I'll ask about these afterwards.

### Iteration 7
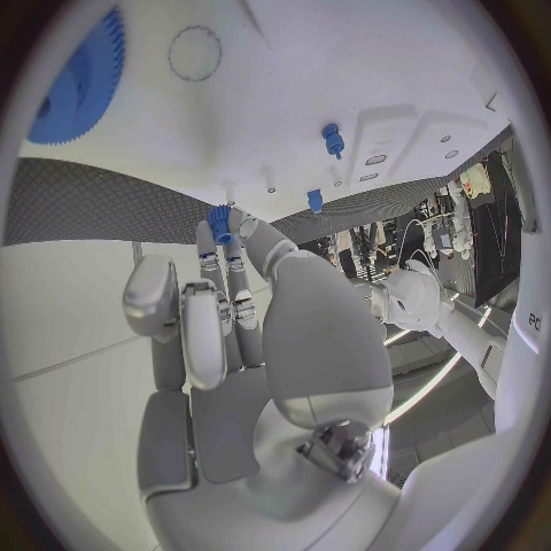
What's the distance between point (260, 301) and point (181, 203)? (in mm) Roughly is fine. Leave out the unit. 1051
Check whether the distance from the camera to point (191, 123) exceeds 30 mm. Yep
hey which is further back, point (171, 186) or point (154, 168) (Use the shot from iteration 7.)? point (171, 186)
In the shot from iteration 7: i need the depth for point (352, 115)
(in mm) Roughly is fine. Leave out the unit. 81

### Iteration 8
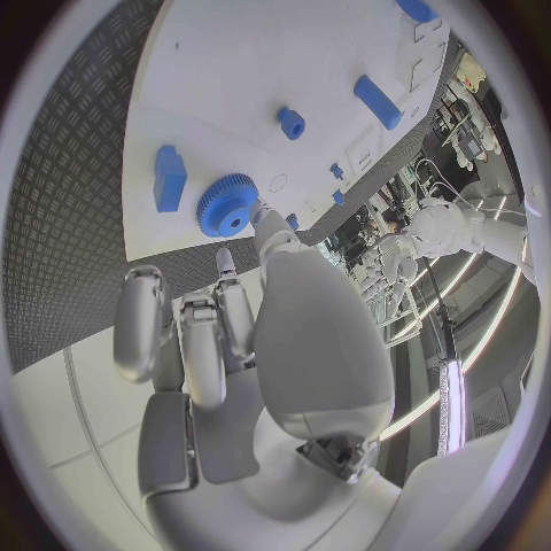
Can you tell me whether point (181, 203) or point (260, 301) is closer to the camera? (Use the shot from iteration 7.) point (181, 203)
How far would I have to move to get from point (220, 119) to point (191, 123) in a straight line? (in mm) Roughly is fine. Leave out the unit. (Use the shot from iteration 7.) 18
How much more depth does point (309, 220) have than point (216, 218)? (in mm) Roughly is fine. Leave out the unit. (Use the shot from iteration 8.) 217
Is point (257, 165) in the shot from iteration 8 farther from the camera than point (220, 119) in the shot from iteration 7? Yep
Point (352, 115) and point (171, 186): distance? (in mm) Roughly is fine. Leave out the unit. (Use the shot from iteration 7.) 155
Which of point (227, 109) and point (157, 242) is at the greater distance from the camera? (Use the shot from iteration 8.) point (157, 242)
